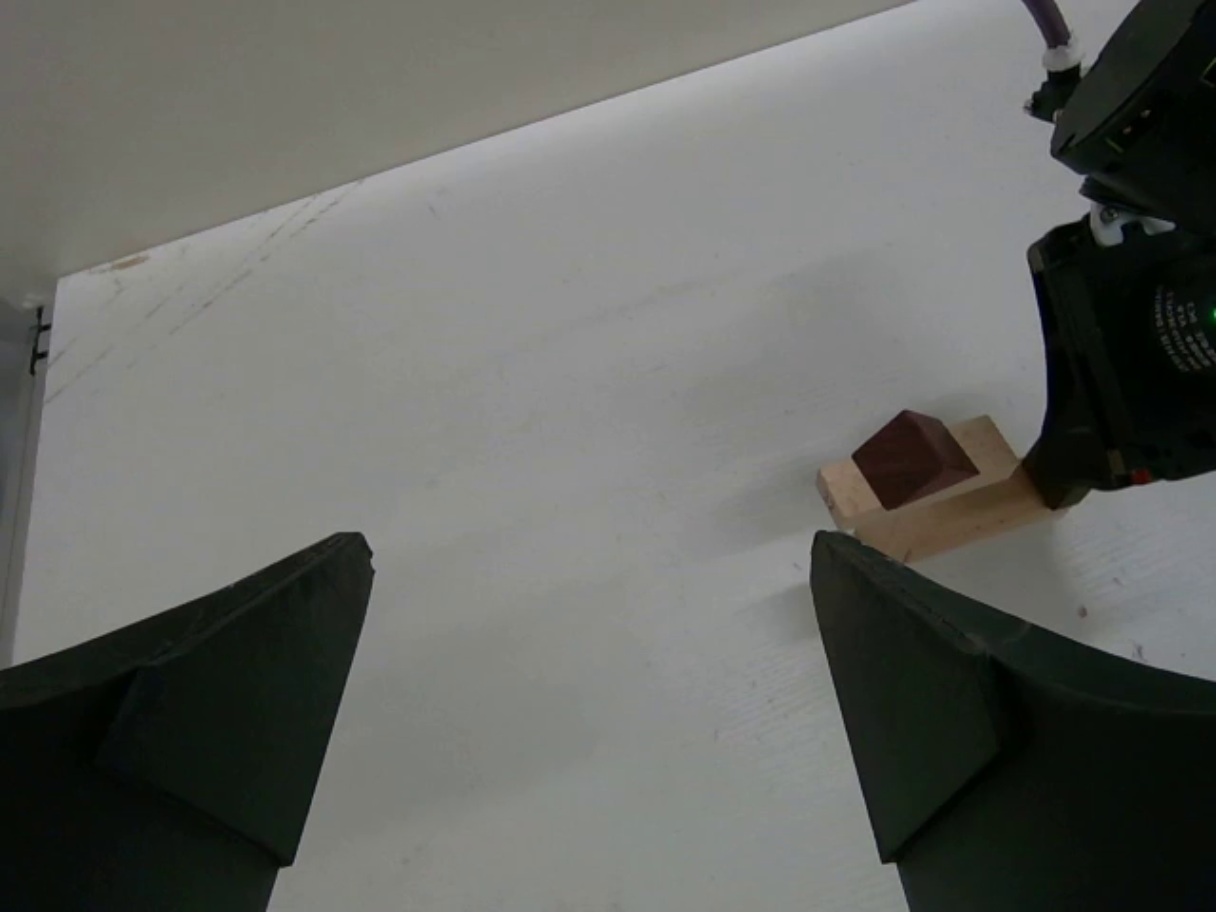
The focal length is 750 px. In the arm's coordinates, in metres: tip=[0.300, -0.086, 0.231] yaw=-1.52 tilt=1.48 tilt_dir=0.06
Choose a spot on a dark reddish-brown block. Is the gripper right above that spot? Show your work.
Dark reddish-brown block: pixel (909, 460)
Spot straight below the gripper: (668, 773)
Error right in the picture ≈ 0.106 m
Error up in the picture ≈ 0.091 m
Picture right, in the arm's axes = (cos(yaw), sin(yaw)) = (cos(-1.52), sin(-1.52)) = (0.051, -0.999)
Picture up, in the arm's axes = (-sin(yaw), cos(yaw)) = (0.999, 0.051)
Move = error right × picture right + error up × picture up = 0.106 × (0.051, -0.999) + 0.091 × (0.999, 0.051) = (0.096, -0.101) m
New position = tip + move = (0.300, -0.086) + (0.096, -0.101) = (0.396, -0.187) m
Length of the move = √(0.096² + (-0.101)²) = 0.139 m
Lined up (within 0.02 m)? 0.139 ≥ 0.02, so no
